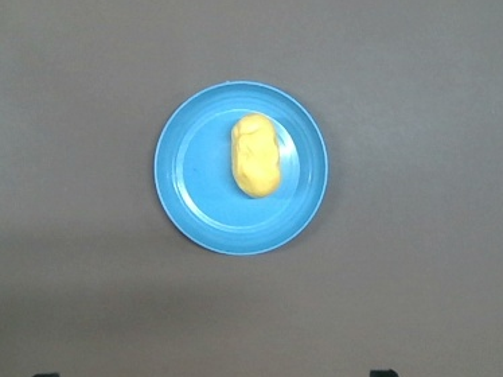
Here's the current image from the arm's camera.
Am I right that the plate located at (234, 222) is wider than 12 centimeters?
yep
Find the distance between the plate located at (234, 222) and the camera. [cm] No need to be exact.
61 centimeters
